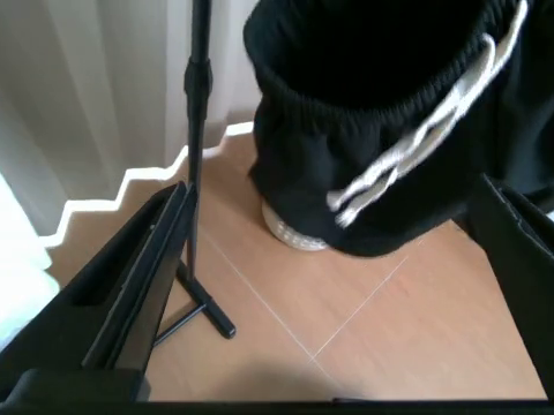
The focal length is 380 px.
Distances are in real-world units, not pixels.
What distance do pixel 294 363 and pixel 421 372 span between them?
1.482 feet

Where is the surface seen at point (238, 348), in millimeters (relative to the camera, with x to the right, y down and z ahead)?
(-118, 438, 1158)

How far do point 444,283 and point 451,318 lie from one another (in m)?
0.14

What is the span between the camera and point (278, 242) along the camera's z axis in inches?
55.20

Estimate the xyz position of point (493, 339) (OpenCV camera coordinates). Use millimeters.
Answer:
(825, 506, 1355)

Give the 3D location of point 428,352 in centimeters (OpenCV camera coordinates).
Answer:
(53.8, 51.5, 128.1)

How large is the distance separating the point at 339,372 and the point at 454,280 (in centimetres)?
63.1

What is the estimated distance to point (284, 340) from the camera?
120.6 centimetres

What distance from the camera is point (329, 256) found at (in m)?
1.41

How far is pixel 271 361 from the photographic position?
1159 millimetres

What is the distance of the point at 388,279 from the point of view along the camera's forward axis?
140.8cm

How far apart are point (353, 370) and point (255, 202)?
0.70 meters

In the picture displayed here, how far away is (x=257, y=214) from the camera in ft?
4.75

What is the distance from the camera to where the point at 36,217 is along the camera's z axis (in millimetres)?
1123

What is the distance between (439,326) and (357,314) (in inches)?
12.81

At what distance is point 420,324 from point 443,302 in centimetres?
14.8

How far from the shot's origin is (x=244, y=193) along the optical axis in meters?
1.49

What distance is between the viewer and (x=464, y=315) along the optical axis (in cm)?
138.5
